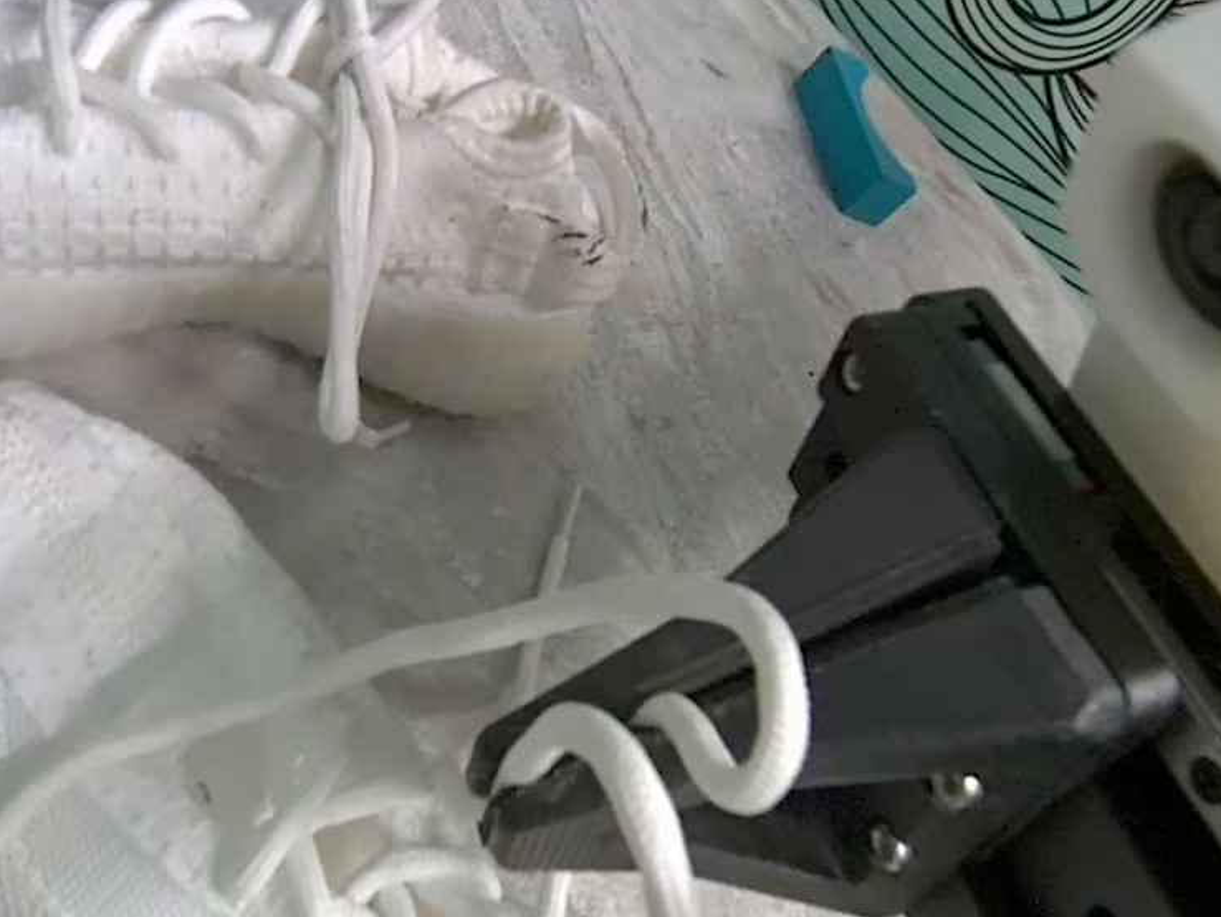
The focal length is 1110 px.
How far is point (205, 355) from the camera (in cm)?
27.4
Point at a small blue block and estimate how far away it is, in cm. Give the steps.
Pixel: (866, 181)
Edge pixels: (819, 56), (885, 219)
Span in pixels = √((885 - 819)² + (219 - 56)²) = 176 px
Actual span ≈ 8.1 cm
Depth = focal length × actual span / span in pixels = 1110 × 8.1 / 176 = 51.1 cm
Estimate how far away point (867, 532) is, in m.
0.169
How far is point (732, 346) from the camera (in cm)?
40.3
